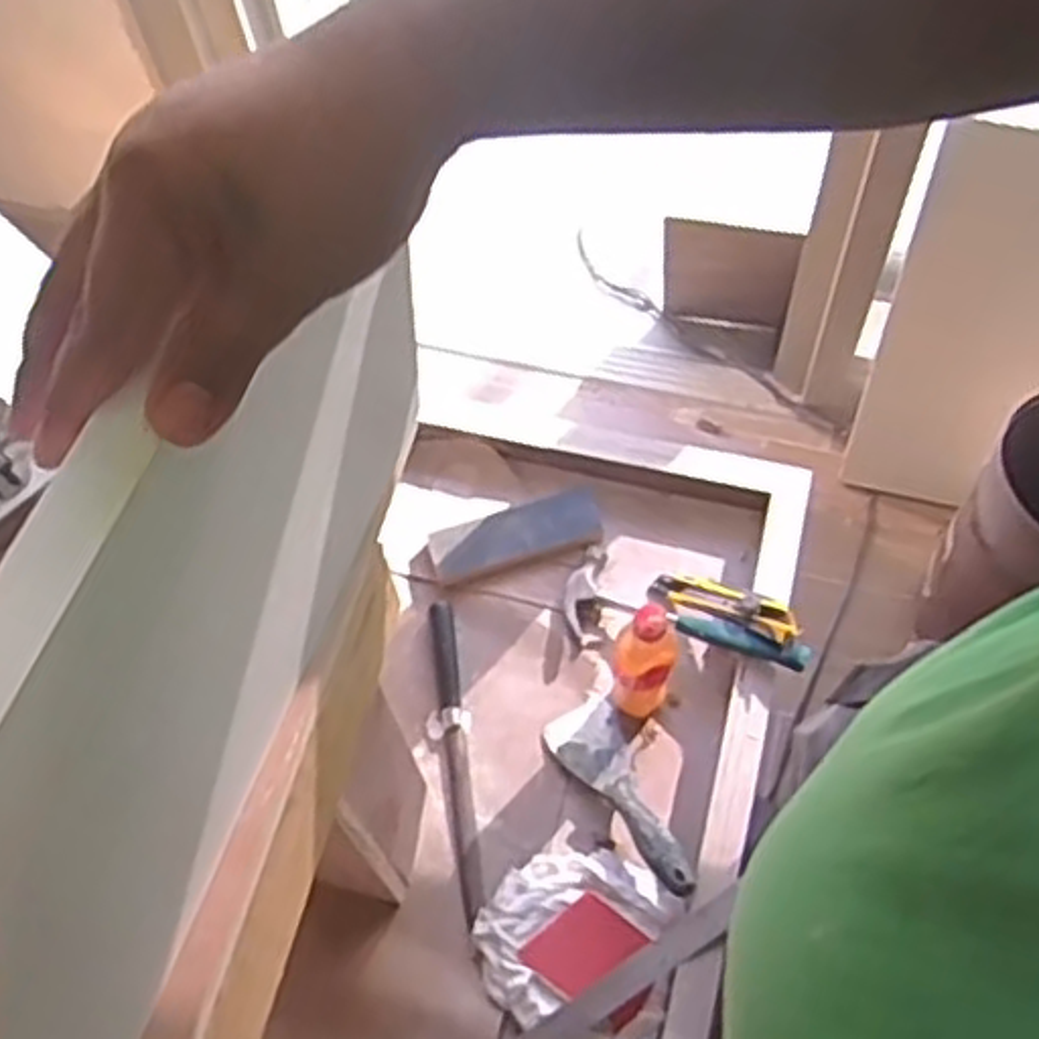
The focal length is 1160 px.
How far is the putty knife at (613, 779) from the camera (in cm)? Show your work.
Opposite edges: (569, 711), (687, 896)
Actual size across the view ≈ 20.1 cm
Size in the image = √((687 - 569)² + (896 - 711)²) = 219 px
Depth = focal length × actual size / size in the image = 1160 × 20.1 / 219 = 106.5 cm
